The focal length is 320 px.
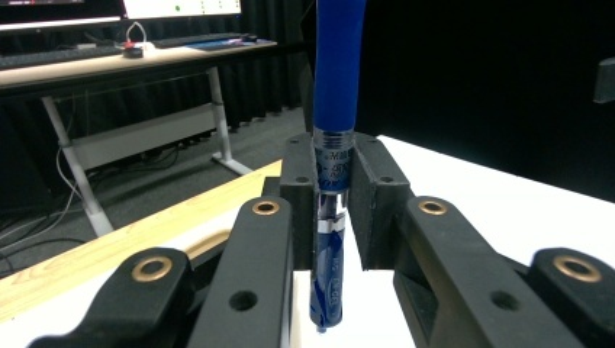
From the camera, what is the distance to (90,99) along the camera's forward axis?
1.66 metres

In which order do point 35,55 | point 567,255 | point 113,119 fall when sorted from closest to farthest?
point 567,255 < point 35,55 < point 113,119

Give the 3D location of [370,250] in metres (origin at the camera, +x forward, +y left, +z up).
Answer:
(0.083, -0.017, -0.020)

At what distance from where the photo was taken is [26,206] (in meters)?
1.41

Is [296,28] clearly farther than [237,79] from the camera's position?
Yes

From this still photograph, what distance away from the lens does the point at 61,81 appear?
857mm

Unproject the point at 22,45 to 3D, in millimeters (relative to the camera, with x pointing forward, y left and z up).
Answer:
(1341, 1221, 552)

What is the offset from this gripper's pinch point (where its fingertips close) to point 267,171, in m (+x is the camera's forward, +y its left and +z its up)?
(0.461, 0.077, 0.000)

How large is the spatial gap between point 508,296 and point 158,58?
1.29m

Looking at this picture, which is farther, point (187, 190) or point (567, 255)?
point (187, 190)

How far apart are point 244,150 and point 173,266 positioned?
2.14m

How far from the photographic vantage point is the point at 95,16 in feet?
4.22

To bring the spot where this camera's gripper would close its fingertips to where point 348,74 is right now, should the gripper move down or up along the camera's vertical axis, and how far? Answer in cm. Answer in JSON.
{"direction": "up", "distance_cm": 1.9}

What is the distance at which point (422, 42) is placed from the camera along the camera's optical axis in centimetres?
101.4

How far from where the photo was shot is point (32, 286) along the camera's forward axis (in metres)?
0.35

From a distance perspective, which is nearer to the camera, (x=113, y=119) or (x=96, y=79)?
(x=96, y=79)

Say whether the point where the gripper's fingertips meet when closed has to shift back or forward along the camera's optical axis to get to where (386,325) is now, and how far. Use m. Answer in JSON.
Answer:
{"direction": "forward", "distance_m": 0.170}

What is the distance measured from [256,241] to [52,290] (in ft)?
1.34

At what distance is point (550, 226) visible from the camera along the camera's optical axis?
38.3 centimetres

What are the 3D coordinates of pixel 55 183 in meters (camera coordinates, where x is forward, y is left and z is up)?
(1.496, 1.206, -0.043)

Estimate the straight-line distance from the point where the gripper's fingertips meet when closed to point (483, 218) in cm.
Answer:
37.5

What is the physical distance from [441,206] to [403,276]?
2.0cm

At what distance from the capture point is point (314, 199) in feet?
0.25

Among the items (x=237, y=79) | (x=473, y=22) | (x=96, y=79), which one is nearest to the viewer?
(x=473, y=22)

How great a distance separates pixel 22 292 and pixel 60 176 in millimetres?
1444

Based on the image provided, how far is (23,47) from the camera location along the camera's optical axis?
4.412ft

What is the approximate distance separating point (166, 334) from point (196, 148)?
2.31m
